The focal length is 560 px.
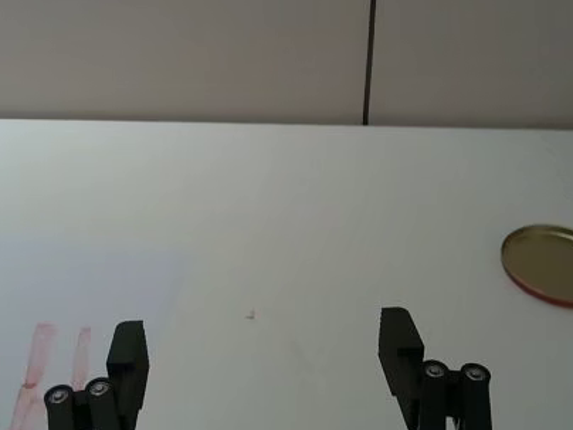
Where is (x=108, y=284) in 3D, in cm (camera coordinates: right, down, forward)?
(-11.2, 4.4, 34.5)

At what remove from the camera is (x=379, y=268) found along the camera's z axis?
356mm

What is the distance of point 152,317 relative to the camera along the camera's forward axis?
1.073ft

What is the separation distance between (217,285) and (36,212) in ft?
0.507

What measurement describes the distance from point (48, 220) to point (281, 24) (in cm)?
22.9

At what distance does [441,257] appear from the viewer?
364 mm

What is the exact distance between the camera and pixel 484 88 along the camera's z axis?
17.99 inches

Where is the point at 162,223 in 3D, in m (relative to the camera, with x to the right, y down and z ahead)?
(-0.087, 0.006, 0.386)

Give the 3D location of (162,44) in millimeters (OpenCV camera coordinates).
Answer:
(-102, -139, 445)

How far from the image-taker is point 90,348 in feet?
1.016

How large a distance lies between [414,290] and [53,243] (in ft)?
0.782

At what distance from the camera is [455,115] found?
1.557 ft

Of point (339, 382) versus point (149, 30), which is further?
point (149, 30)

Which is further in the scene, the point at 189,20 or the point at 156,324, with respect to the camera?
the point at 189,20

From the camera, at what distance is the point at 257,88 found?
0.466 meters

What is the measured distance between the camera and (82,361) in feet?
0.993

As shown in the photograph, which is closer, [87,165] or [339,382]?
[339,382]

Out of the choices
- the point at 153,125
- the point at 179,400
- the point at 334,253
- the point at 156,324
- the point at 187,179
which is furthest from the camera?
the point at 153,125

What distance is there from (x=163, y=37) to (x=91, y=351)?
0.844 ft

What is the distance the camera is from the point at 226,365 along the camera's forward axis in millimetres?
304

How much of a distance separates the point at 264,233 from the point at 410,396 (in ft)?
0.769

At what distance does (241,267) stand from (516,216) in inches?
7.52

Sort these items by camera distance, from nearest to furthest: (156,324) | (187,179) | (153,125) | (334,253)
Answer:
(156,324), (334,253), (187,179), (153,125)
